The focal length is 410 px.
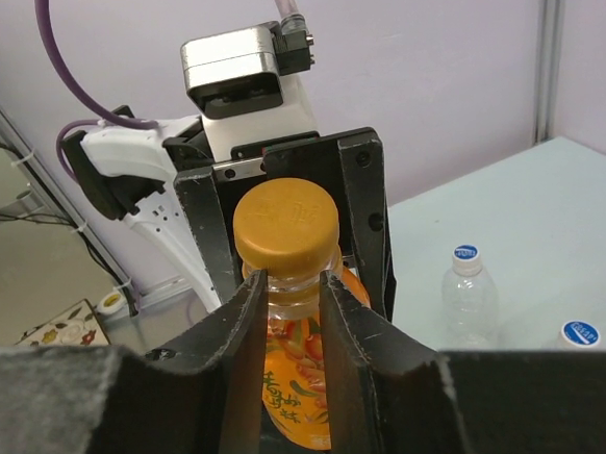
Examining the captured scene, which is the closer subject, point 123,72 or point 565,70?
point 123,72

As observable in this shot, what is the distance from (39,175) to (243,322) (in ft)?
2.503

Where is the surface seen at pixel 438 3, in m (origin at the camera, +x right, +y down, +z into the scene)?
(0.252, -0.414, 0.756)

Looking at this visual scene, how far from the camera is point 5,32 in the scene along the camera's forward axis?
592 millimetres

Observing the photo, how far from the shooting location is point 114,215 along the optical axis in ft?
1.687

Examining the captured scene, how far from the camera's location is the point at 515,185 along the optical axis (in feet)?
2.760

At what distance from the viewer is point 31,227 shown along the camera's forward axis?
75.5 cm

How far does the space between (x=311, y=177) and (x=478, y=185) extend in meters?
0.758

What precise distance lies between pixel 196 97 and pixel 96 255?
29.24 inches

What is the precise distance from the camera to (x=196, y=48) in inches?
6.78

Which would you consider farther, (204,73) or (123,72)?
(123,72)

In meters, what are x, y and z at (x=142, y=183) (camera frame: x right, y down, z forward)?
(-0.209, -0.056, 0.526)

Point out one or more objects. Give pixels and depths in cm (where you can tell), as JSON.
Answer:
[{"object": "small clear bottle", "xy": [470, 301]}, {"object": "blue cap", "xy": [464, 253], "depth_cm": 45.3}]

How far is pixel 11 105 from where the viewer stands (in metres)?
0.646

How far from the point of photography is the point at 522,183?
83.9 centimetres

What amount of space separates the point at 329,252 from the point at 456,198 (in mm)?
786

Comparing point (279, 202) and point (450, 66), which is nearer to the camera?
point (279, 202)

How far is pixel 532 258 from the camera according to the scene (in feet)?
2.245
